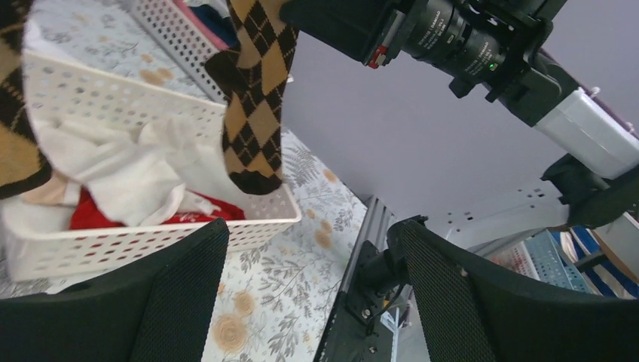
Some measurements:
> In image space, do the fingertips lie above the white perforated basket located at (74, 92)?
no
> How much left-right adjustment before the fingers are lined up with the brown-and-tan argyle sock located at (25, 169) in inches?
left: 7.4
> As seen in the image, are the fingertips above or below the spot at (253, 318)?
above
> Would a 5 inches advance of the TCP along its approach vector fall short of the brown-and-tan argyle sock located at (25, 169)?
no
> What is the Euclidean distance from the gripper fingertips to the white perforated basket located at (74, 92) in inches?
14.2
